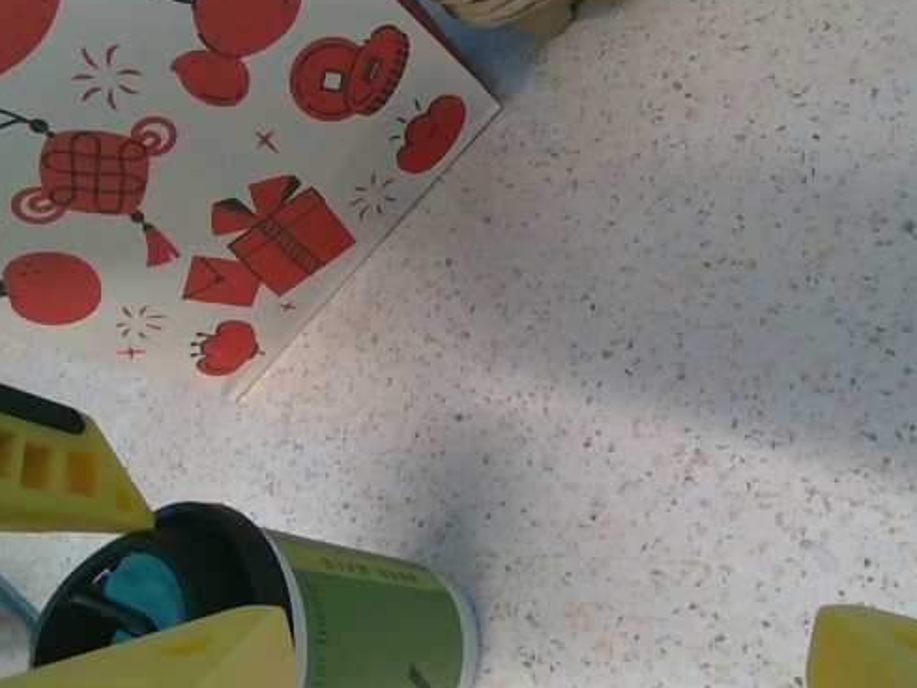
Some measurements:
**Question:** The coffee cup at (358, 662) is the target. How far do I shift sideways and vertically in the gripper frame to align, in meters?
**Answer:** It's 0.052 m left and 0.091 m down in the gripper's frame.

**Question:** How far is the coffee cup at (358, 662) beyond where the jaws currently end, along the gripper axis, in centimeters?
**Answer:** 7.8 cm.

